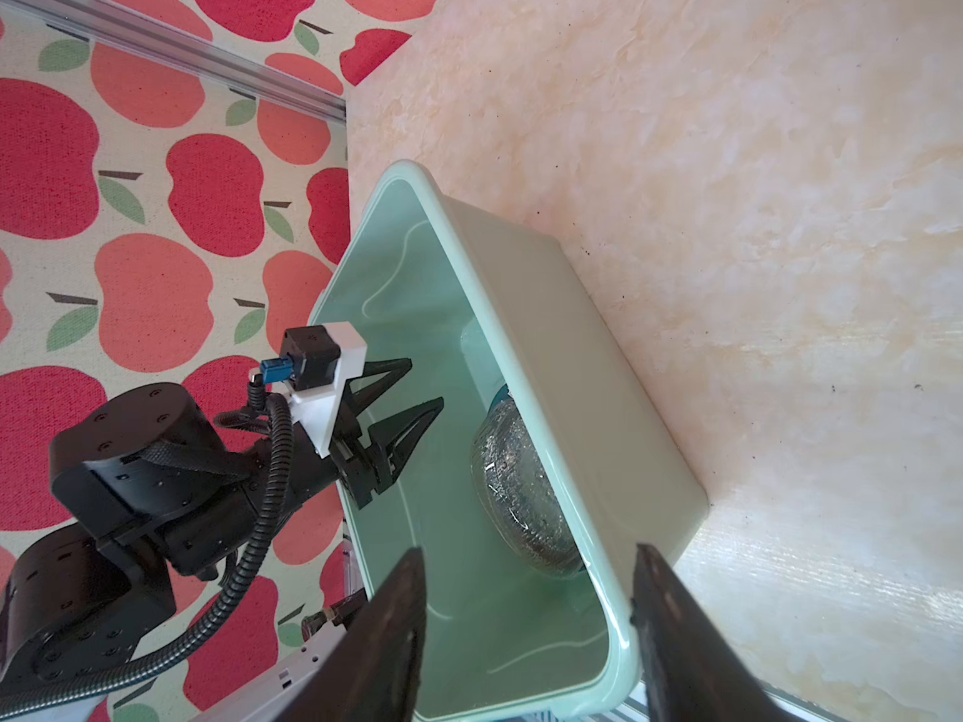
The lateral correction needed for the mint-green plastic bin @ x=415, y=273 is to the left.
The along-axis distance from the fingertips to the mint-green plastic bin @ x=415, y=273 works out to 13.7 in.
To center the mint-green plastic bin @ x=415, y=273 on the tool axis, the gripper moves 4.5 in left and 2.0 in down.
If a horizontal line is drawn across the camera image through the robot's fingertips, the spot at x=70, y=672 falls below it.
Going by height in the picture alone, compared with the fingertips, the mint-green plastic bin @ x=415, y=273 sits higher.
